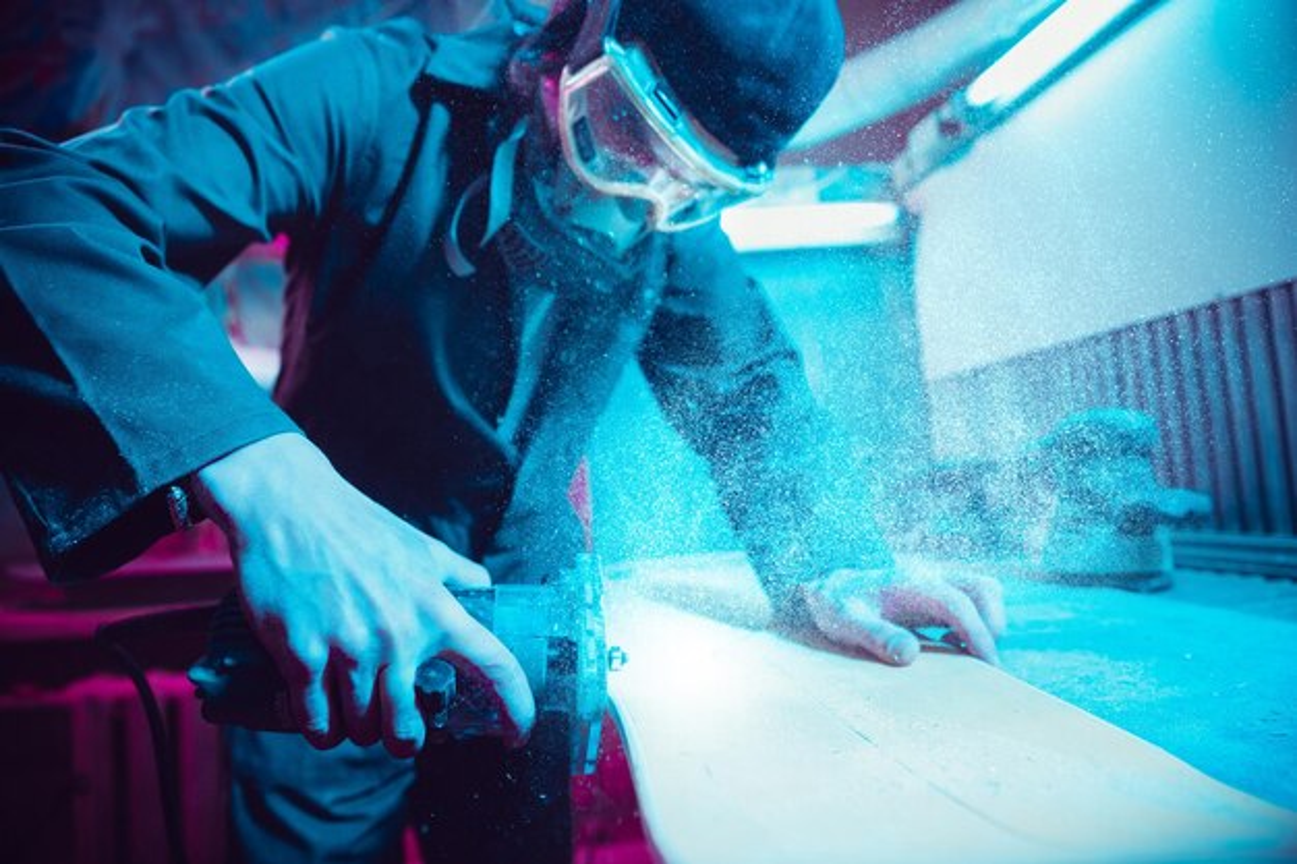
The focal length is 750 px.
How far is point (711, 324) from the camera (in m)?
0.761
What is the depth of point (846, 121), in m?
0.580
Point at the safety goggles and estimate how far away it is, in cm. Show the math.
Location: (647, 141)
Edges: (564, 73), (730, 206)
Size in the image = sqrt((730 - 564)**2 + (206 - 73)**2) = 213 px
Real size ~ 15.7 cm
Depth = focal length * real size / size in the image = 750 * 15.7 / 213 = 55.3 cm
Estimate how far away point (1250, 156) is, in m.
0.465
